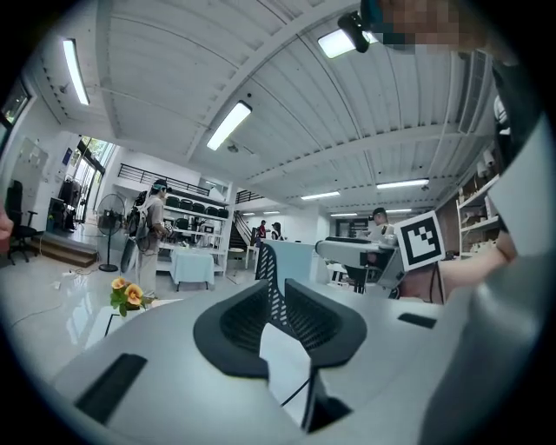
**Find the distance between the file holder located at (270, 262) and the camera.
a: 3.1 feet b: 5.7 feet c: 0.9 feet d: 1.6 feet**
d

**Please tell me the depth of pixel (340, 230) as seen from the camera.
a: 6.8 feet b: 17.5 feet c: 4.2 feet d: 10.9 feet**
b

**So how far away from us is pixel (245, 276) in this picture?
a: 10.5 feet b: 17.4 feet**
a

**I want to know how far pixel (390, 158) is from the camera.
a: 6.7 feet b: 2.4 feet c: 4.0 feet**
a

**How distant is pixel (380, 195) from the file holder located at (270, 262)?
a: 15.8 feet b: 10.2 feet**
a

